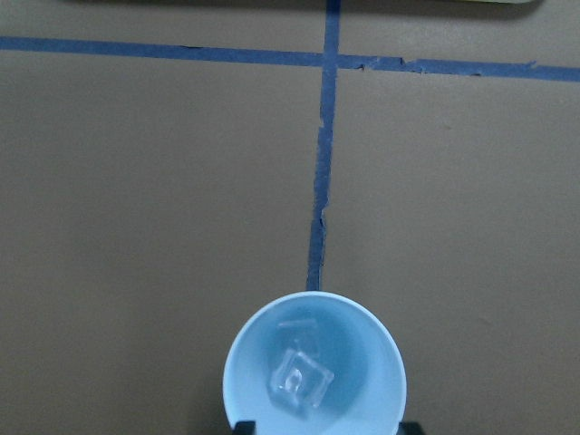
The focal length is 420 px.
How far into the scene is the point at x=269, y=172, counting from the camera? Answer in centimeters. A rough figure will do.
about 27 cm
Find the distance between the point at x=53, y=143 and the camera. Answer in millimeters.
about 279 mm
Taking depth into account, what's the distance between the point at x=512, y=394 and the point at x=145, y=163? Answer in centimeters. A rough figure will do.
about 27 cm
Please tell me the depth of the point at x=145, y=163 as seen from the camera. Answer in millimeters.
about 275 mm
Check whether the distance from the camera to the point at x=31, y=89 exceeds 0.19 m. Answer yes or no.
yes
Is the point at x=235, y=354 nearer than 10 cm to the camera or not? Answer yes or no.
no
